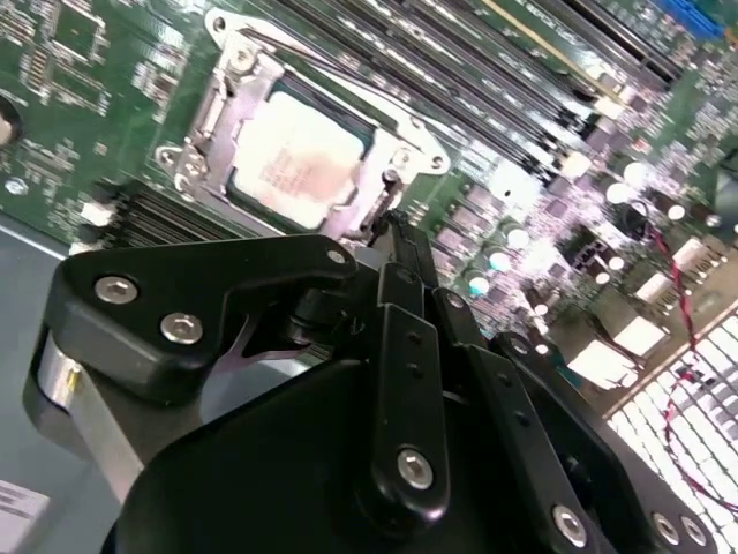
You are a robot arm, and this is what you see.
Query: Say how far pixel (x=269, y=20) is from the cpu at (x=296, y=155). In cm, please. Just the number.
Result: 4.8
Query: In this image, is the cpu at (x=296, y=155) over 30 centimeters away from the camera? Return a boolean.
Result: False
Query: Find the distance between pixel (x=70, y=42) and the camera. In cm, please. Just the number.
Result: 16.9
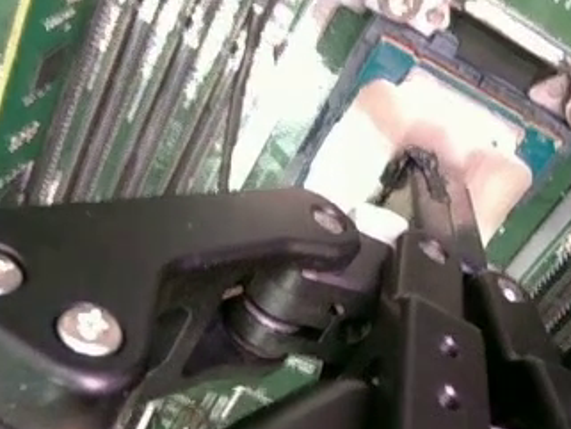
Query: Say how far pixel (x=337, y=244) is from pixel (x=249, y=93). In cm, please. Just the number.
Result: 5.7
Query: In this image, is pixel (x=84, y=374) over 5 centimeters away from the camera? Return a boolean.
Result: True
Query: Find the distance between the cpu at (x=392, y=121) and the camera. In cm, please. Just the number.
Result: 14.9
